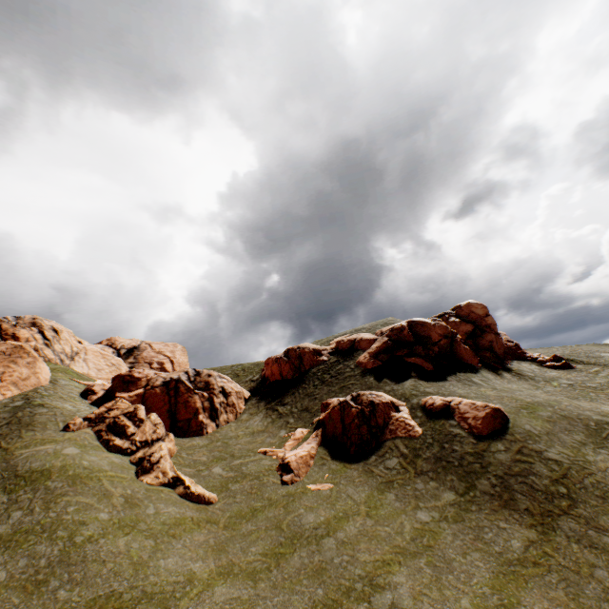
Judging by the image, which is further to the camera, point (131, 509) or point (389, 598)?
point (131, 509)

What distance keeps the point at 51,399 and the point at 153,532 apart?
1722cm

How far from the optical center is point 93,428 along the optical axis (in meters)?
20.1

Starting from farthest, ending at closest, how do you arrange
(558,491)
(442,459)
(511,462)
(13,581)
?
(442,459) > (511,462) > (558,491) > (13,581)

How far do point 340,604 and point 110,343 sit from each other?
59768mm

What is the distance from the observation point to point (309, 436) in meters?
23.2

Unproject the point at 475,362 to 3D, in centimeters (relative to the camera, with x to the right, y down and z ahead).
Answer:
(1667, 562, 2972)

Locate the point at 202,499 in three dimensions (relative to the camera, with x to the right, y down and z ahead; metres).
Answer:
(-5.49, 10.44, 16.34)

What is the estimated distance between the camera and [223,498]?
55.5 feet

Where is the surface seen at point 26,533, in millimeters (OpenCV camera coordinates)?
(-10812, 8890, 11828)

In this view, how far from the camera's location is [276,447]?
75.0 feet

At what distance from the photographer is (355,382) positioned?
2777cm

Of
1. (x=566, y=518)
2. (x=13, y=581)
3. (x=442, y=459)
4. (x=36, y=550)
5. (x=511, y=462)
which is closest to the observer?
(x=13, y=581)

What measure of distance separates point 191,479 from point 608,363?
203ft

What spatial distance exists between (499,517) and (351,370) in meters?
16.8

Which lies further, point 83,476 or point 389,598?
point 83,476

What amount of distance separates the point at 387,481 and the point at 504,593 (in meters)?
6.92

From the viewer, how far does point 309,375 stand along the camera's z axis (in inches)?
1276

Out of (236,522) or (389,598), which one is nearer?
(389,598)

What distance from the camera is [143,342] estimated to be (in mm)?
61656

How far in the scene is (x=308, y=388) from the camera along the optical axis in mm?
30266

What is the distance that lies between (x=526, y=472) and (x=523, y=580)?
570 centimetres

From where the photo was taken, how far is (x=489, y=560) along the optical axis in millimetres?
11906
